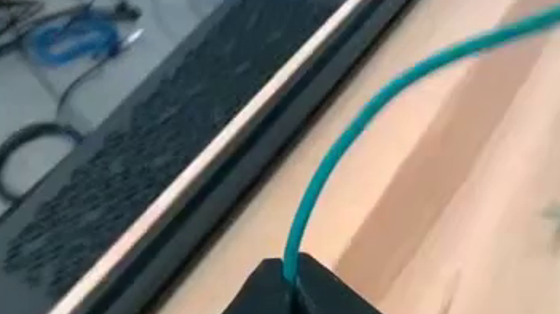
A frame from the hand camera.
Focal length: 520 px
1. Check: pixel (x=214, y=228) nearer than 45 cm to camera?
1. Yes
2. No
1.
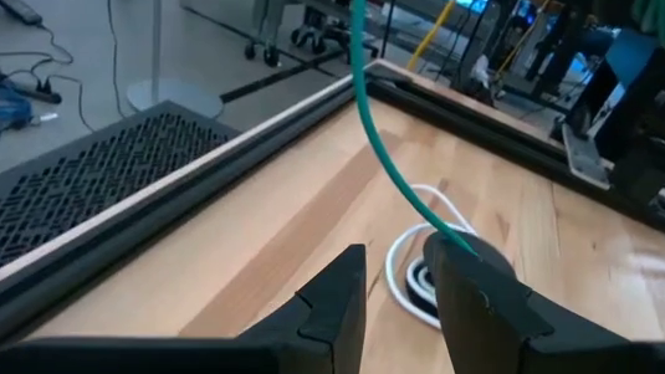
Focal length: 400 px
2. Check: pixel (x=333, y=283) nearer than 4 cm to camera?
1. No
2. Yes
1.
